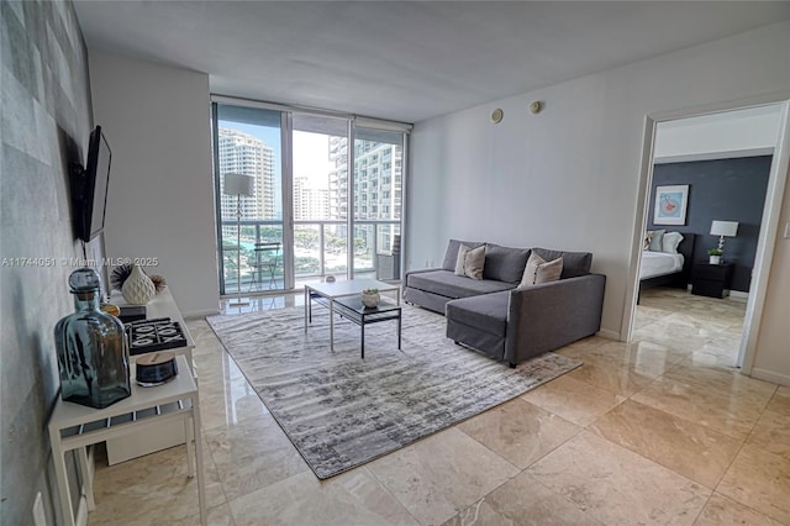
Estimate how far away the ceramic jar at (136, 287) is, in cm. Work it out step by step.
Edges: (138, 264), (138, 305)
True size ≈ 26.8 cm
Size in the image = 305 − 264 = 41 px
Focal length ≈ 370 px
Distance = focal length × true size / size in the image = 370 × 26.8 / 41 = 241.9 cm
